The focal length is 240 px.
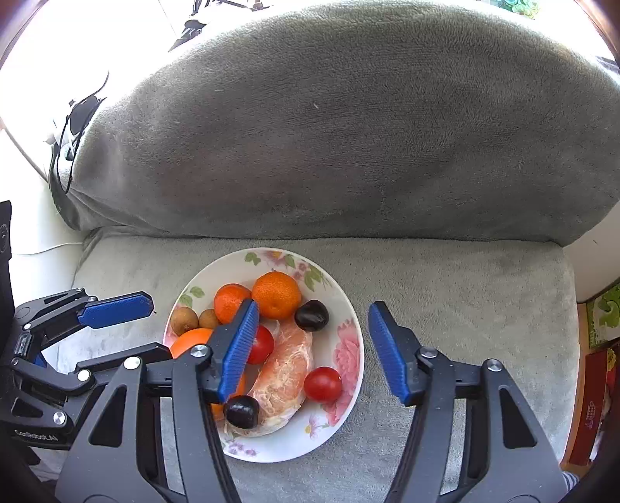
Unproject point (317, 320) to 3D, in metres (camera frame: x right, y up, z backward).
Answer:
(0.004, -0.053, -0.159)

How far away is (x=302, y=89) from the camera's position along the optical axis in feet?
0.337

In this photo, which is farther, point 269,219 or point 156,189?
point 269,219

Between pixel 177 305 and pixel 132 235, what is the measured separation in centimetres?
23.4

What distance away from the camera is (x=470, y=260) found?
0.593ft

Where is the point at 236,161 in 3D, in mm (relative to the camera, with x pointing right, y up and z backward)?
(-54, 58, -156)

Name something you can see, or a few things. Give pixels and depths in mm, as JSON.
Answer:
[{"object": "floral plate", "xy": [341, 293], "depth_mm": 167}, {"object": "thick grey cushion", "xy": [348, 128], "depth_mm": 120}]

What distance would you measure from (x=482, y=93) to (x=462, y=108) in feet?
0.048

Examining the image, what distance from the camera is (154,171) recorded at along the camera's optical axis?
0.512ft

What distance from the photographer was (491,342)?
14.1cm

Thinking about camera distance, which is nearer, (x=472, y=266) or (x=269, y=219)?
(x=472, y=266)

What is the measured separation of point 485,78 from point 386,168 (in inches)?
3.38

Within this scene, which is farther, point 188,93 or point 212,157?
point 212,157

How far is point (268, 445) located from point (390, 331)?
0.440ft

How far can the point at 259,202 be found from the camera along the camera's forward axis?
0.666 ft

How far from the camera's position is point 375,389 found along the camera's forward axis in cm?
15.3

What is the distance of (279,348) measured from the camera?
165 millimetres

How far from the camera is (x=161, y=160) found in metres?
0.147
